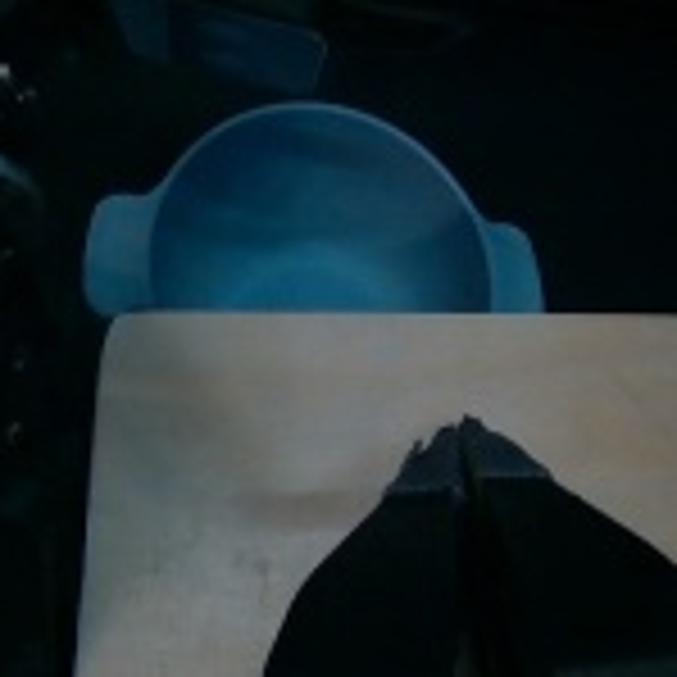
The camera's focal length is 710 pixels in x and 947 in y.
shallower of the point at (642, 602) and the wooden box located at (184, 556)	the point at (642, 602)
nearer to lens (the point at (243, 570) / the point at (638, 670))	the point at (638, 670)
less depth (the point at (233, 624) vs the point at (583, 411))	the point at (233, 624)
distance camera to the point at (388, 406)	0.158 metres
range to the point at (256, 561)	0.137 metres
